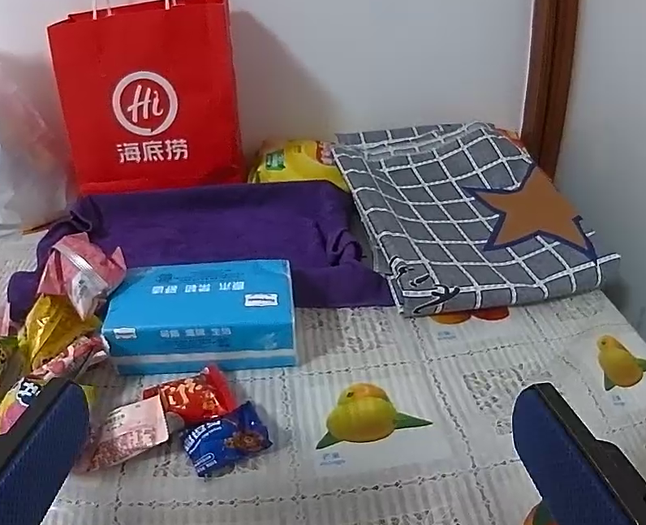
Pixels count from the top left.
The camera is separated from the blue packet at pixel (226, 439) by 32.5 centimeters.
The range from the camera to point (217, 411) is 35.5 centimeters.
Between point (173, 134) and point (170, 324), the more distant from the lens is point (173, 134).
